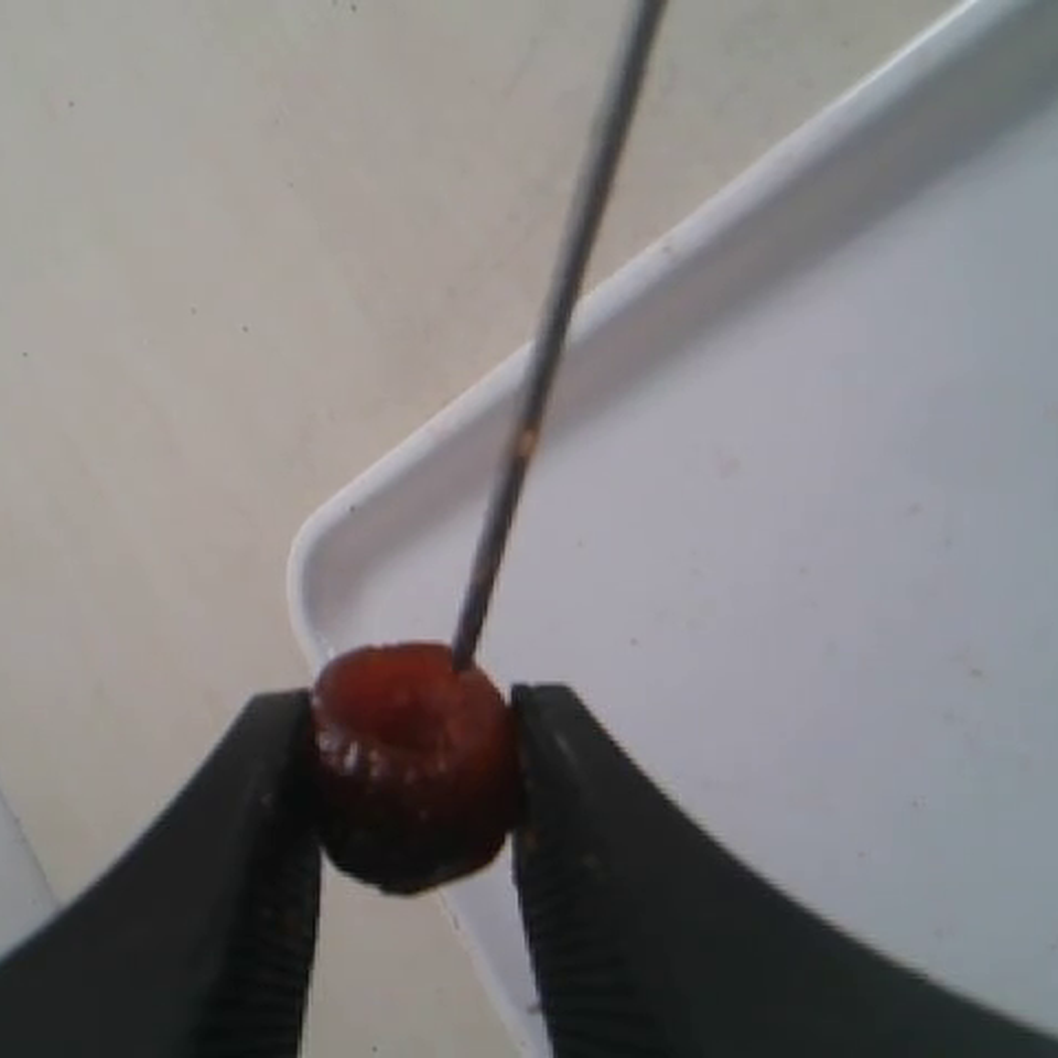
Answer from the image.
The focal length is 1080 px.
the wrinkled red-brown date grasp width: 20 mm
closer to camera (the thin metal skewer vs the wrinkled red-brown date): the wrinkled red-brown date
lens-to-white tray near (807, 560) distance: 205 mm
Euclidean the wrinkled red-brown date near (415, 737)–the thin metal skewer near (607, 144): 142 mm
